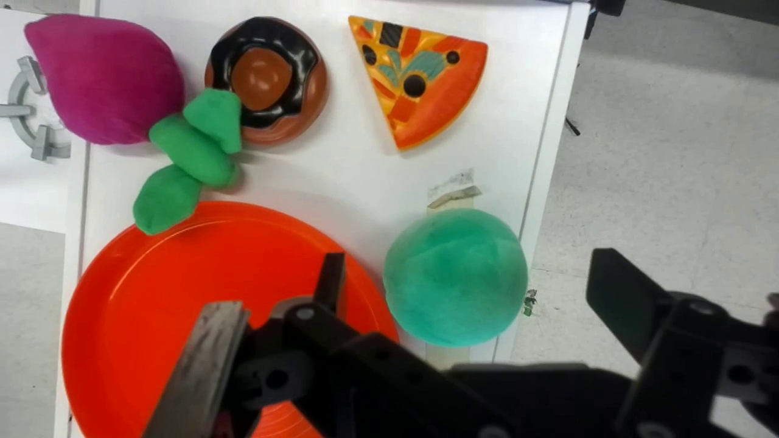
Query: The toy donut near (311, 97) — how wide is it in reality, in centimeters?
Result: 4.3 cm
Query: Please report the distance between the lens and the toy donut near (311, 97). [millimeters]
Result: 215 mm
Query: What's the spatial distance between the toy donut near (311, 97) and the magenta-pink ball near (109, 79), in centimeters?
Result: 8.8 cm
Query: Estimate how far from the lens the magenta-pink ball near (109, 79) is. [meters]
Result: 0.198 m
